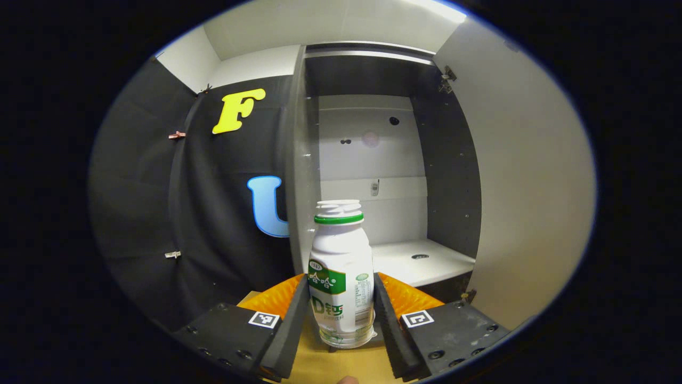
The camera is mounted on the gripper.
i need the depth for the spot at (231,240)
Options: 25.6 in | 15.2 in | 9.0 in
25.6 in

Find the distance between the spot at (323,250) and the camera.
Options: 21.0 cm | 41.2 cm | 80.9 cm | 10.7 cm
10.7 cm

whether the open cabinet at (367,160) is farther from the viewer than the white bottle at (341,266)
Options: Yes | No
Yes

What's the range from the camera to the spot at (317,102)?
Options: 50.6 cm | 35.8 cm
50.6 cm

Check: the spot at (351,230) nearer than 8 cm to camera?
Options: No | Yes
No

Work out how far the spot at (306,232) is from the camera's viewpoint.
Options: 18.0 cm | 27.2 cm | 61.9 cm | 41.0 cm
27.2 cm

